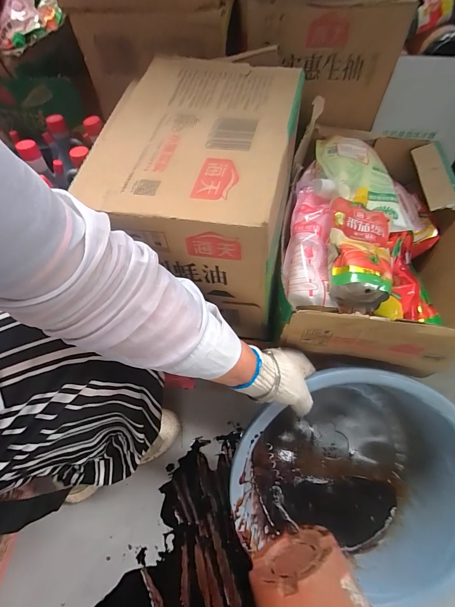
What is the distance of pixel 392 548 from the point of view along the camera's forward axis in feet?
1.565

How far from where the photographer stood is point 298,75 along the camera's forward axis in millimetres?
403

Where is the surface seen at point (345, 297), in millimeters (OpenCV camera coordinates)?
(148, -8, 380)

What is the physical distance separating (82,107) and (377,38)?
1.658ft

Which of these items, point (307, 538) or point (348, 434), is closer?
point (307, 538)

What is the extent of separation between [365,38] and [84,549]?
94.3 centimetres

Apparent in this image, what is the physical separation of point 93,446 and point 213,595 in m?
0.341

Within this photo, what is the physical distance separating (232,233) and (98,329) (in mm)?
148

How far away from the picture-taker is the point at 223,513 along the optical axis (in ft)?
1.834

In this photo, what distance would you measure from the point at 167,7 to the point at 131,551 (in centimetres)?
85.9

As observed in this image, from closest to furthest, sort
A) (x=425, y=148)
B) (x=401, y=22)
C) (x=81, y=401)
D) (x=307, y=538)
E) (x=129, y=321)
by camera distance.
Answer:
(x=129, y=321) → (x=81, y=401) → (x=307, y=538) → (x=401, y=22) → (x=425, y=148)

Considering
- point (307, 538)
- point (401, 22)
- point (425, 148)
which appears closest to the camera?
point (307, 538)

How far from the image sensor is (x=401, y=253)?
1.383ft

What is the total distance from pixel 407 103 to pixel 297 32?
0.497 m

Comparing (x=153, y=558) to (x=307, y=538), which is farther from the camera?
(x=153, y=558)

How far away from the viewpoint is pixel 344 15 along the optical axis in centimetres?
42.4

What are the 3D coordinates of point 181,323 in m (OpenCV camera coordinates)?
(-0.042, 0.018, 0.274)

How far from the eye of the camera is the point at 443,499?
46.4 cm

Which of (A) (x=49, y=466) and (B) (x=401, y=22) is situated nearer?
(A) (x=49, y=466)

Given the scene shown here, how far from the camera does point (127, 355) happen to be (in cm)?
27.4

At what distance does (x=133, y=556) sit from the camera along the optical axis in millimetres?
526

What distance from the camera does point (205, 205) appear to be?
30.0 centimetres

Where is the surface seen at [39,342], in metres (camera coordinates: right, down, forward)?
(-0.175, 0.036, 0.281)
